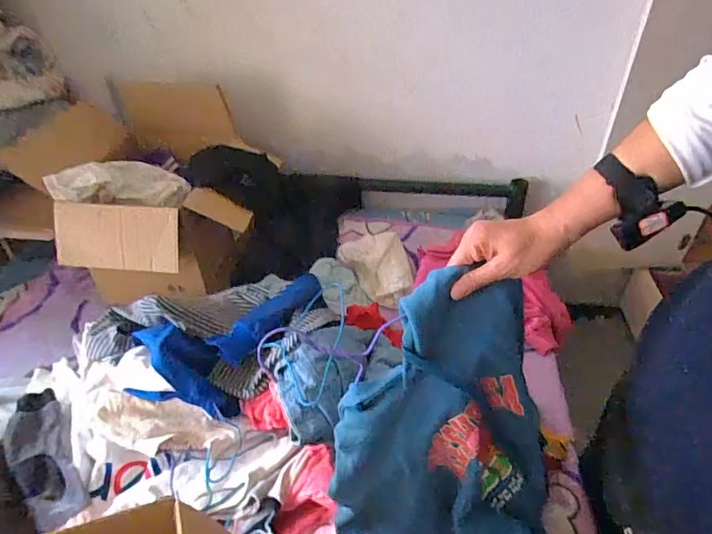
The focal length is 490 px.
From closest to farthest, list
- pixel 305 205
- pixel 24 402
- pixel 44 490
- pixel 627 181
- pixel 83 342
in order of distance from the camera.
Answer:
pixel 627 181 < pixel 44 490 < pixel 24 402 < pixel 83 342 < pixel 305 205

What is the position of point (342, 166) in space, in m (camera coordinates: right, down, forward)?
(-0.038, -0.310, 1.501)

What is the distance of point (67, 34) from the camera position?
1520 millimetres

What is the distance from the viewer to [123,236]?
1.119m

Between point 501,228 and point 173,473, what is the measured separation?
694 mm

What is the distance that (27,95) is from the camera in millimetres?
1277

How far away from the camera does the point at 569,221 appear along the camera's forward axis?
505mm

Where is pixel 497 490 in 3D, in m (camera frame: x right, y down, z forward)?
(0.194, 0.306, 0.658)

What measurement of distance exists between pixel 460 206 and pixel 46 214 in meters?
1.160

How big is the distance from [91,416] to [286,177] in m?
0.858

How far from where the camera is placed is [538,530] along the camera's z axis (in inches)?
25.16

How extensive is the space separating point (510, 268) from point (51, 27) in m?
1.577

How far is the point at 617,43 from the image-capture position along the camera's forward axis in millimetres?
1180

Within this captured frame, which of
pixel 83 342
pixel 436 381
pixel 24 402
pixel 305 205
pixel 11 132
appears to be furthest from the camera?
pixel 305 205

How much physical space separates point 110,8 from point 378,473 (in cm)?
155.9

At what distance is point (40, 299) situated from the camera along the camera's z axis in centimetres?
130.4

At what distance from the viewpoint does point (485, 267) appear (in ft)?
1.738

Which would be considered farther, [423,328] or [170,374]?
[170,374]

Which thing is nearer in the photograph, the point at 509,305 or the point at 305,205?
the point at 509,305

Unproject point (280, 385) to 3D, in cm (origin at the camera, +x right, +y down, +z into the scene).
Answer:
(-12.8, 20.3, 84.6)

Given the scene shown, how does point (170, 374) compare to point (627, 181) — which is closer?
point (627, 181)

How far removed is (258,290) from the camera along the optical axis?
43.99 inches
